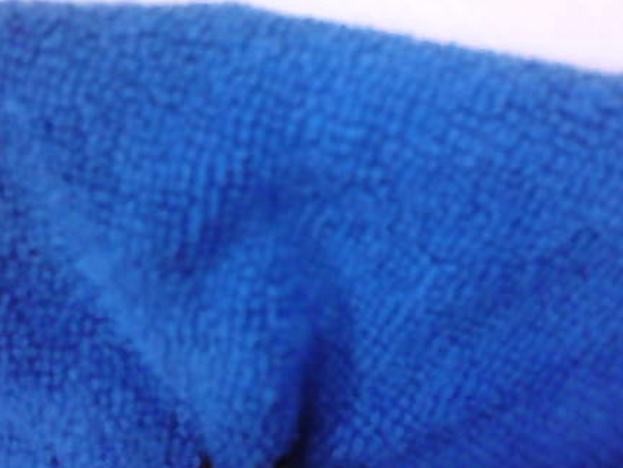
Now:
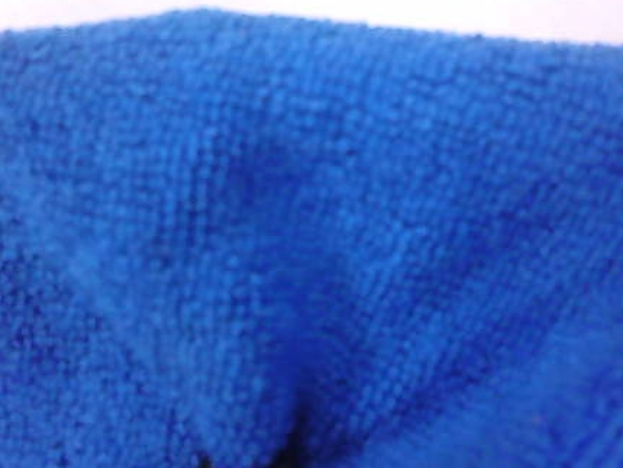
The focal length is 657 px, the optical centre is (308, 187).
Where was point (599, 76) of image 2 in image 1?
moved
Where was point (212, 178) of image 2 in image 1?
moved
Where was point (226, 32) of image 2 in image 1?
moved
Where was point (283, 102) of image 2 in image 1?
moved
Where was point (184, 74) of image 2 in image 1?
moved
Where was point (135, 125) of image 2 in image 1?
moved
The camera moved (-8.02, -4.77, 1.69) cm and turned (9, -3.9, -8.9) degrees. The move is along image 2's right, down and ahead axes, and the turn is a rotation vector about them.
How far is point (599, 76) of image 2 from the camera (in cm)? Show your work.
Same point in image 1: it moved, so can't triangulate
Estimated depth ≈ 8.2 cm
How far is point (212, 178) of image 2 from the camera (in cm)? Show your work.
Same point in image 1: it moved, so can't triangulate
Estimated depth ≈ 8.0 cm
